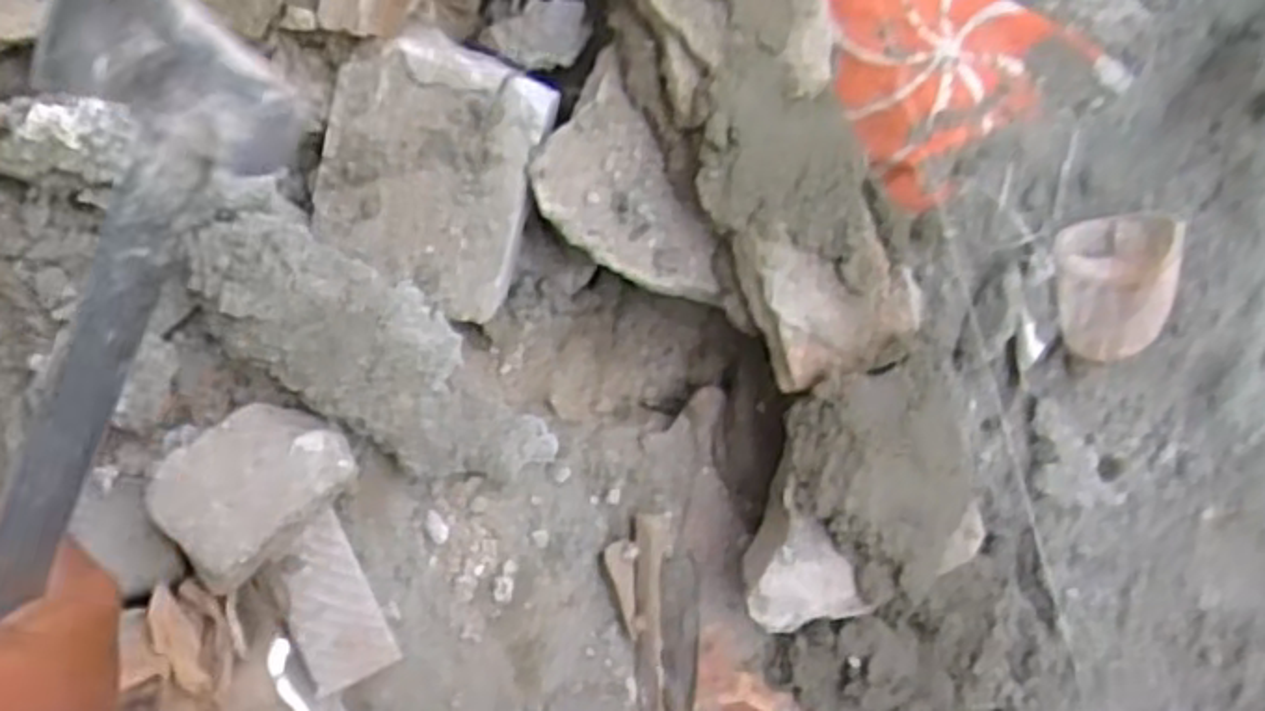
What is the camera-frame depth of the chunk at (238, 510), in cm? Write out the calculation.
Edges: (187, 558), (342, 434)
Physical span parallel to the image plane ~ 12.5 cm
Span in pixels = sqrt((342 - 187)**2 + (558 - 434)**2) = 198 px
Focal length ~ 1110 px
Depth = focal length * physical span / span in pixels = 1110 * 12.5 / 198 = 70.1 cm
